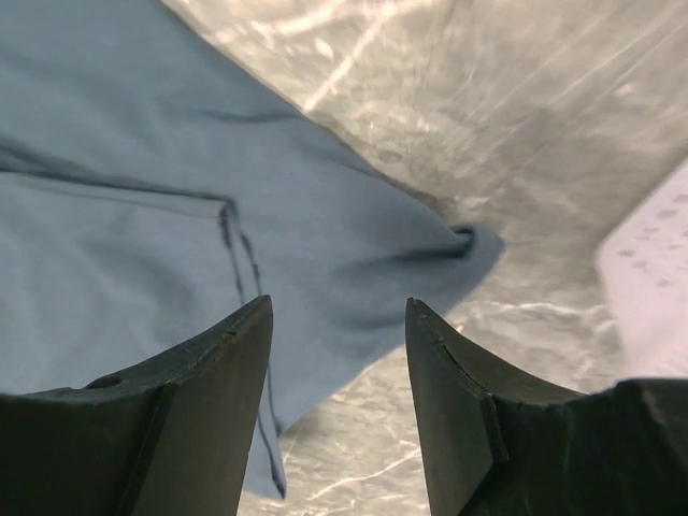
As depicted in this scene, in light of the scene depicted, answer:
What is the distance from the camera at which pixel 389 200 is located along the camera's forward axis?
0.209 meters

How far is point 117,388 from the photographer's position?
71 millimetres

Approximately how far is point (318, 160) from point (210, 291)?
0.105m

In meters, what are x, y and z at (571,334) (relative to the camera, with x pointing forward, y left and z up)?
(0.263, -0.137, -0.049)

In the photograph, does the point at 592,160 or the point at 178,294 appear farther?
the point at 178,294

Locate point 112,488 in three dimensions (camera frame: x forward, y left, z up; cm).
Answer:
(5.8, 3.3, -3.2)

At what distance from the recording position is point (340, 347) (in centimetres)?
25.3

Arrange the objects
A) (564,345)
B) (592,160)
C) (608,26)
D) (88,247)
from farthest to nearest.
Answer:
1. (564,345)
2. (88,247)
3. (592,160)
4. (608,26)

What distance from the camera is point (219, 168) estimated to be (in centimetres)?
21.8

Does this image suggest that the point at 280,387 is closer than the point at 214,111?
No

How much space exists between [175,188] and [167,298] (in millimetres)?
72

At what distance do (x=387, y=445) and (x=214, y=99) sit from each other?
260 millimetres

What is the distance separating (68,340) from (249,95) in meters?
0.204

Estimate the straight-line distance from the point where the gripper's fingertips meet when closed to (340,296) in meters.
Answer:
0.091

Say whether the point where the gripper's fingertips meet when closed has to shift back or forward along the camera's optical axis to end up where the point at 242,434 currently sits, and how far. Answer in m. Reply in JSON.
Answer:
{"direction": "back", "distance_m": 0.037}

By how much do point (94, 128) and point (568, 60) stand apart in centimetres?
23.0

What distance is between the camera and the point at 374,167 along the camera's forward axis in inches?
8.51

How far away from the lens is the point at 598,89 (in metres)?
0.197

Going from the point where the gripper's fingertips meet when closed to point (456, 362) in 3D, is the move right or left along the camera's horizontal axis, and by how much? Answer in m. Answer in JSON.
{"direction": "right", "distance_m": 0.027}

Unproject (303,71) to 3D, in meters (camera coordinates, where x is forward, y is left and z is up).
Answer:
(0.196, 0.023, 0.086)

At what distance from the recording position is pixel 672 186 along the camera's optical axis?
217mm

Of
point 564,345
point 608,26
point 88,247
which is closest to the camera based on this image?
point 608,26

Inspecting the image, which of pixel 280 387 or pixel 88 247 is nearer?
pixel 88 247

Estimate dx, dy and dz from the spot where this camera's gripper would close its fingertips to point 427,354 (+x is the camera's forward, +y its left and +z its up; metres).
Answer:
(-0.043, -0.024, -0.006)

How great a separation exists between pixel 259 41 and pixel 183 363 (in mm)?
158

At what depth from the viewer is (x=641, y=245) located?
232 mm

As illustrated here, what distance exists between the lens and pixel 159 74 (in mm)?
198
